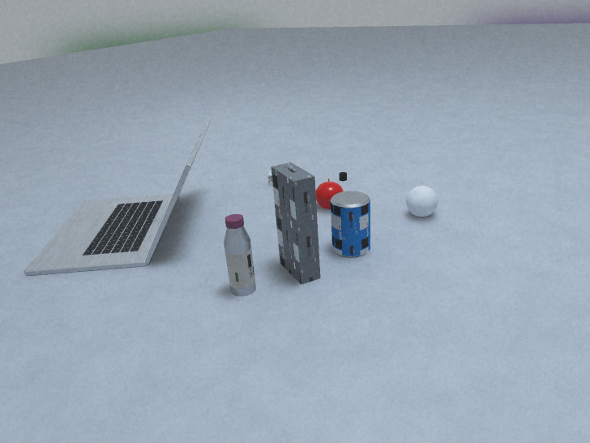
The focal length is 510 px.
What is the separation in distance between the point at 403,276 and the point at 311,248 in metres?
0.170

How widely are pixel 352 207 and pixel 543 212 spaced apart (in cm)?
45.7

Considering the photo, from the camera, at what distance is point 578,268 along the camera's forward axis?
2.866 ft

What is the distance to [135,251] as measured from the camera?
3.356 feet

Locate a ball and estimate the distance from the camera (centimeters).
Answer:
(421, 201), 106.3 centimeters

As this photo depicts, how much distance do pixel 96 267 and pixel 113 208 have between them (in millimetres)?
288

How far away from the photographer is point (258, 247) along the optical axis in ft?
3.361

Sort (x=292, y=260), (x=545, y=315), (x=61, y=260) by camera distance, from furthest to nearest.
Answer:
(x=61, y=260), (x=292, y=260), (x=545, y=315)

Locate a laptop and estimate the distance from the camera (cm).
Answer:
(111, 232), 111.0 cm

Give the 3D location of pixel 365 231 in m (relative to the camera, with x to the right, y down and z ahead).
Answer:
(0.132, 0.019, 0.945)

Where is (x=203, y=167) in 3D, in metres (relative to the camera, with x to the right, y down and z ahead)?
(-0.275, -0.161, 1.517)

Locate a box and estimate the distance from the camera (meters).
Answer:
[297,221], 0.836 meters

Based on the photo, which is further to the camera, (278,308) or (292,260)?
(292,260)

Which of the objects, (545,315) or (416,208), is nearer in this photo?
(545,315)

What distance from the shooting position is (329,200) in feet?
3.740

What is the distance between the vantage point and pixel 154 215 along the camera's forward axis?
3.870 feet

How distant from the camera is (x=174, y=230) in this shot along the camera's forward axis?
3.707ft

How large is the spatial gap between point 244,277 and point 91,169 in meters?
0.946

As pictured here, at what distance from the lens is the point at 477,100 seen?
2.060 m

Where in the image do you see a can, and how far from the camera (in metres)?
[350,224], 0.927 metres

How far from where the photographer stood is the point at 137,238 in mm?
1075
